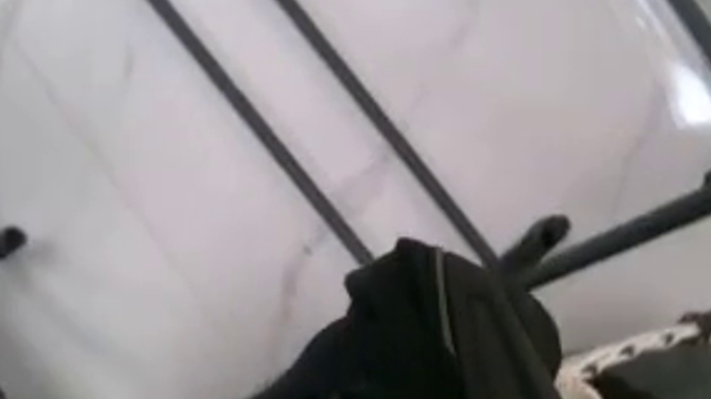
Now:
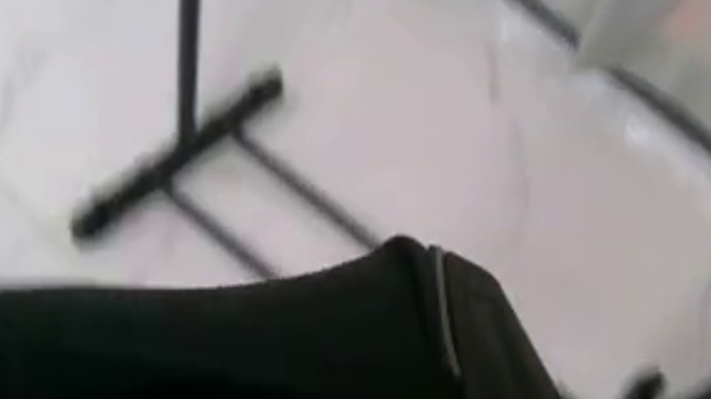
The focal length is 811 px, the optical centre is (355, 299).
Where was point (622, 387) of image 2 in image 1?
[528, 231]
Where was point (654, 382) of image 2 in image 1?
[559, 230]
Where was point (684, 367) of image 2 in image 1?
[591, 221]
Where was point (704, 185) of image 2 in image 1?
[661, 37]
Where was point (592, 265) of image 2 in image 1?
[526, 95]
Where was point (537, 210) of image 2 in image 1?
[484, 23]
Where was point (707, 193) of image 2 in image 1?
[661, 46]
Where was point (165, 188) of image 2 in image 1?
out of view
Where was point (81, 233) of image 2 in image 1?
out of view
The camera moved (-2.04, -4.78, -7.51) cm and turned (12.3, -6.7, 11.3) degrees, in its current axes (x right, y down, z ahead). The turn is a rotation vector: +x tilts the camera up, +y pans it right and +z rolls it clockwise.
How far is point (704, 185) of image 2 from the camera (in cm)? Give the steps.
In image 1: (661, 37)
Lens distortion: small
Without the rotation = (661, 37) rotated by (-12.3, 6.7, -11.3) degrees = (713, 148)
Parallax in y = 148 - 185 = -37 px
Pixels from centre = 148 - 299 = -151 px
Depth = (focal length × move down - pixels from centre × move ahead) / parallax = (811 × (-4.78) - (-151) × (-7.51)) / (-37) = (-3876.58 - 1134.01) / (-37) = -5010.59 / (-37) = 135.4 cm
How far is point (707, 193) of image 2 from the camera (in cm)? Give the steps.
In image 1: (661, 46)
Lens distortion: small
Without the rotation = (661, 46) rotated by (-12.3, 6.7, -11.3) degrees = (716, 156)
Parallax in y = 156 - 193 = -37 px
Pixels from centre = 156 - 299 = -143 px
Depth = (focal length × move down - pixels from centre × move ahead) / parallax = (811 × (-4.78) - (-143) × (-7.51)) / (-37) = (-3876.58 - 1073.93) / (-37) = -4950.51 / (-37) = 133.8 cm
